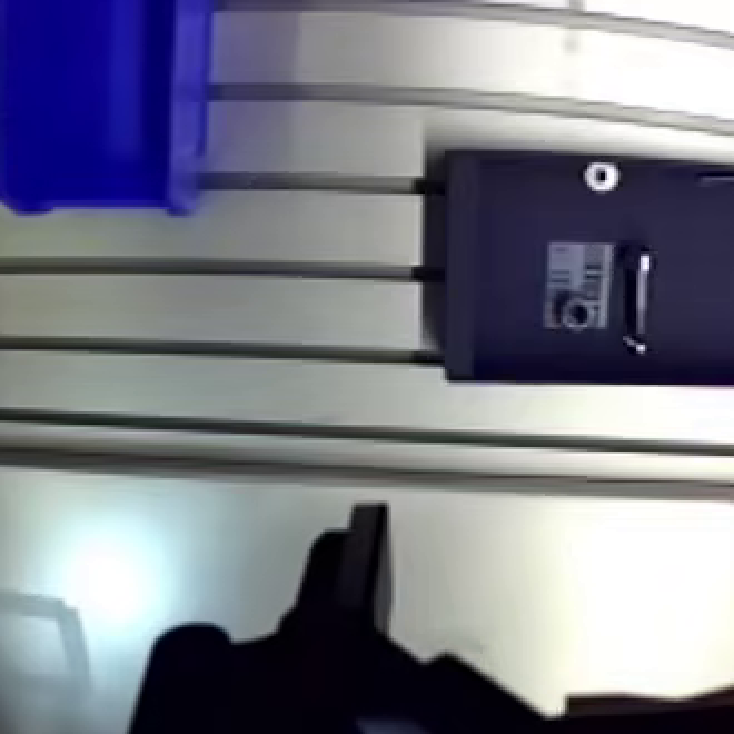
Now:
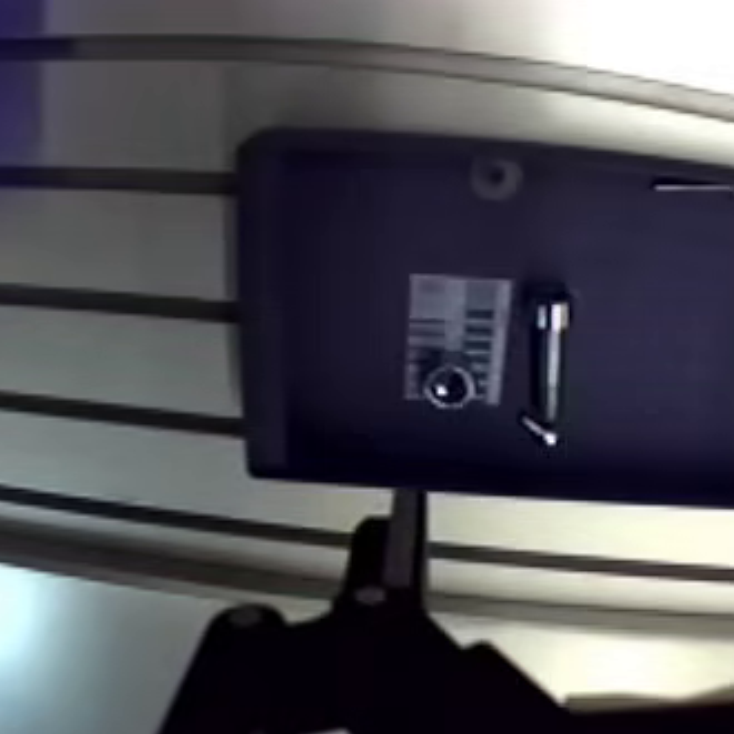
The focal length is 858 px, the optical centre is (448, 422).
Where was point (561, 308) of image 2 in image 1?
[646, 257]
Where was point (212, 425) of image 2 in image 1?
[410, 357]
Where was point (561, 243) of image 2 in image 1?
[642, 218]
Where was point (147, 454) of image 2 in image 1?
[353, 383]
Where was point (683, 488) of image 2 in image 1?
[728, 380]
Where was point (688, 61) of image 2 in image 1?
[713, 100]
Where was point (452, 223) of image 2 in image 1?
[574, 208]
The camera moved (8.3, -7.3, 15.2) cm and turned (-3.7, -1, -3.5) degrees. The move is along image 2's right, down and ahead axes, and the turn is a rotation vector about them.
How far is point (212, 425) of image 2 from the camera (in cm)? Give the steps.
Match in image 1: (410, 357)
Lens distortion: small
Corrected for the turn = (410, 357) rotated by (3.7, 1, 3.5) degrees = (431, 299)
Parallax in x = 431 - 212 = 219 px
Pixels from centre = 431 - 448 = -17 px
Depth = (focal length * move right - pixels from centre * move ahead) / parallax = (858 * 8.3 - (-17) * 15.2) / 219 = (7121.4 - (-258.4)) / 219 = 7379.8 / 219 = 33.7 cm
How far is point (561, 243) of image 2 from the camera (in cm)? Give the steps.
Match in image 1: (642, 218)
Lens distortion: too large to triangulate
Estimated depth: about 29.5 cm
